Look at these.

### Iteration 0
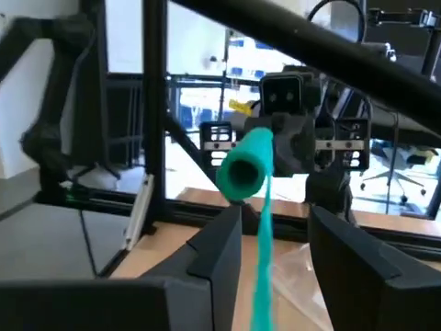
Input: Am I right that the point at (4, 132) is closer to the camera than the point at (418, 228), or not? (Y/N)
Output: N
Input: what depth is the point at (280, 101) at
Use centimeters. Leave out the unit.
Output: 32.7
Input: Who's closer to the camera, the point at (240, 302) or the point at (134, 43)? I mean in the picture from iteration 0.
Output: point at (240, 302)

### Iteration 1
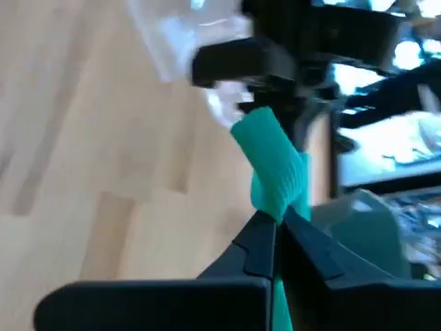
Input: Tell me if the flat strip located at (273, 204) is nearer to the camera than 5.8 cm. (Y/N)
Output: N
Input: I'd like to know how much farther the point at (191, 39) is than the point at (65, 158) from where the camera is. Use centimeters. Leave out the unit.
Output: 12.6
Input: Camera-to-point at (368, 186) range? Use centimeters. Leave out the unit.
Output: 199.7

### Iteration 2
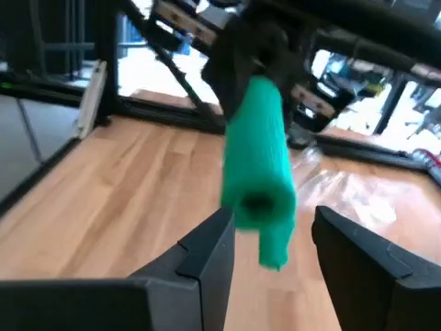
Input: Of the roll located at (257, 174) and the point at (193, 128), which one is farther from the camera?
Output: point at (193, 128)
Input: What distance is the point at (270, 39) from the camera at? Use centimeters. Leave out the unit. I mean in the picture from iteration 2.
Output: 22.3
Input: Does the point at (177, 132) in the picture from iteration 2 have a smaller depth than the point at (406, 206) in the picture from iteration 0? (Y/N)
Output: Y

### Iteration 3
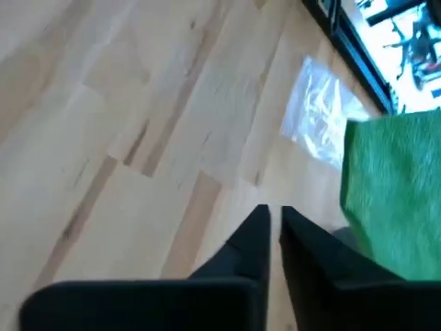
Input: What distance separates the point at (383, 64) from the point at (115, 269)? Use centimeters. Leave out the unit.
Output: 69.6
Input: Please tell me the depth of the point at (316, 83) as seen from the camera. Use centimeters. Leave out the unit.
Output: 47.5
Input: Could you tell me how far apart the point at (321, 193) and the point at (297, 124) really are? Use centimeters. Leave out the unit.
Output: 11.3
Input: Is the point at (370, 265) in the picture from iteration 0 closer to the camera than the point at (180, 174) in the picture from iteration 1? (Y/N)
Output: Y
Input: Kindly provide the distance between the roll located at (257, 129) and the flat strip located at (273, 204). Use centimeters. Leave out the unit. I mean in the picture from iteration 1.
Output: 2.6

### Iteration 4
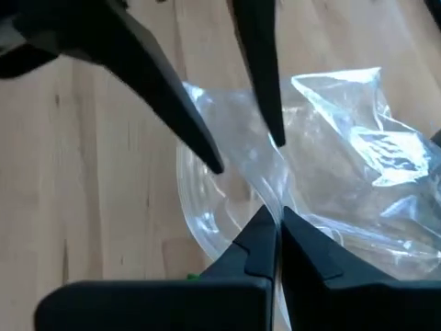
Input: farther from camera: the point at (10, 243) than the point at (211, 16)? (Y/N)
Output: N
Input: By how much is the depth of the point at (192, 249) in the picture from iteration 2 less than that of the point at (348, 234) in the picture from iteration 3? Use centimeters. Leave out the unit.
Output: 34.3

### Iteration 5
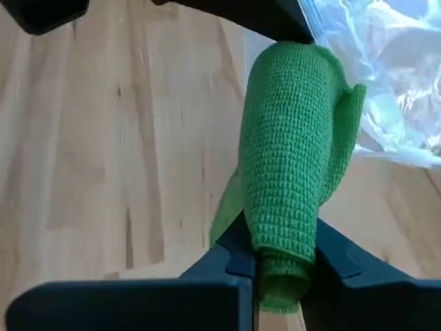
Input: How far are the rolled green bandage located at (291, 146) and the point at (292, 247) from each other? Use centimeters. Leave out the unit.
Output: 3.1
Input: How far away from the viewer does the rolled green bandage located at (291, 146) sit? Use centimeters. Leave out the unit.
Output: 8.8
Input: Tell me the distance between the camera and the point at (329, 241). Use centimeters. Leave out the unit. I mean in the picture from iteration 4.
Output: 7.4
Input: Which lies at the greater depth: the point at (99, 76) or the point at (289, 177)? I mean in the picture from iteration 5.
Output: point at (99, 76)
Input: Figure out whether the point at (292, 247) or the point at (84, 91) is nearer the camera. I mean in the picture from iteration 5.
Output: point at (292, 247)
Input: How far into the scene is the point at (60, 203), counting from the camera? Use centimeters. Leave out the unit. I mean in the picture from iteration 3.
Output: 22.6
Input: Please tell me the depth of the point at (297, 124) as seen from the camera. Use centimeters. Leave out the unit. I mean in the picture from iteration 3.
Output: 42.7
